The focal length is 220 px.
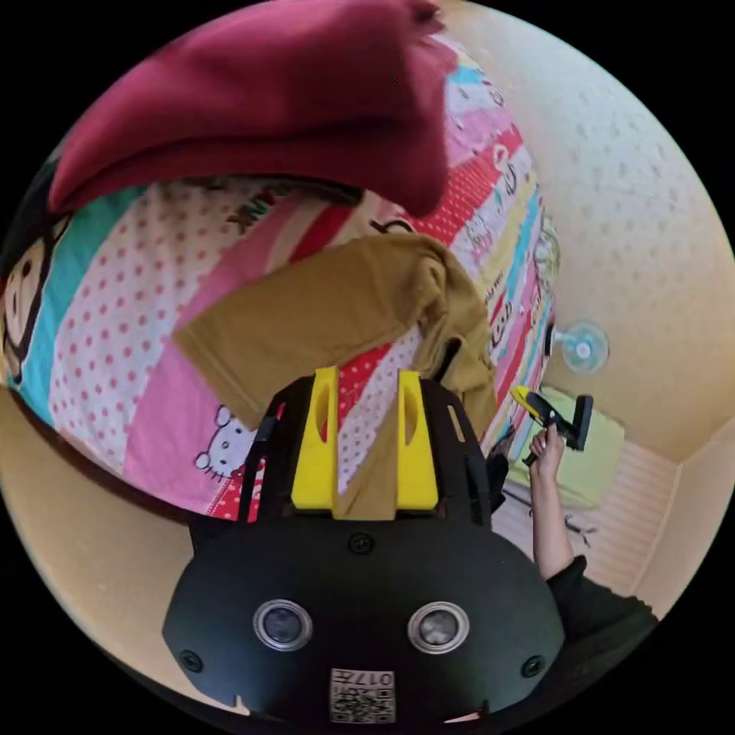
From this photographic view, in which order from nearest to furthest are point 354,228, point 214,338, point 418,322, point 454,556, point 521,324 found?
point 454,556 → point 214,338 → point 354,228 → point 418,322 → point 521,324

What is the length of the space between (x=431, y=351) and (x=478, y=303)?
113 millimetres

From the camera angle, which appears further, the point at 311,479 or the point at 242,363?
the point at 242,363

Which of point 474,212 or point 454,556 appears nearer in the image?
point 454,556

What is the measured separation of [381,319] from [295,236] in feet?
0.456

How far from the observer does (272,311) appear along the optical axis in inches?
7.38

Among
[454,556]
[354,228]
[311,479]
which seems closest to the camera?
[454,556]

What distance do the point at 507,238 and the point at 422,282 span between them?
47.9 centimetres

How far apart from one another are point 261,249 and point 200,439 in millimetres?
193

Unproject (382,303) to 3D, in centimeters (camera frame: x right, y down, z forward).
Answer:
(1.6, -8.9, 26.0)

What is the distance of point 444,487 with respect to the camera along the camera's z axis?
0.065 meters

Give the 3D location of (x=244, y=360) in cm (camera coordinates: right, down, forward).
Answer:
(-11.4, -1.4, 17.8)

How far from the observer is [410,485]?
6.7cm

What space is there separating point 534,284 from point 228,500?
1.235 m

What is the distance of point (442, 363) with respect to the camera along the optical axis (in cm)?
33.5

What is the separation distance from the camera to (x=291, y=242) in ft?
0.613

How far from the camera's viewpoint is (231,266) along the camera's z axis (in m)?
0.157

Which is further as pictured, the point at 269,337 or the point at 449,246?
the point at 449,246

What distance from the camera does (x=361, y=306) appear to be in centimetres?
24.5

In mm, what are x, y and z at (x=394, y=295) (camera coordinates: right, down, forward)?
(32, -103, 266)

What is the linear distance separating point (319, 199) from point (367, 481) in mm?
407

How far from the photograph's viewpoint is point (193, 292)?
0.464 feet

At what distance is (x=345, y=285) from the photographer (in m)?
0.226
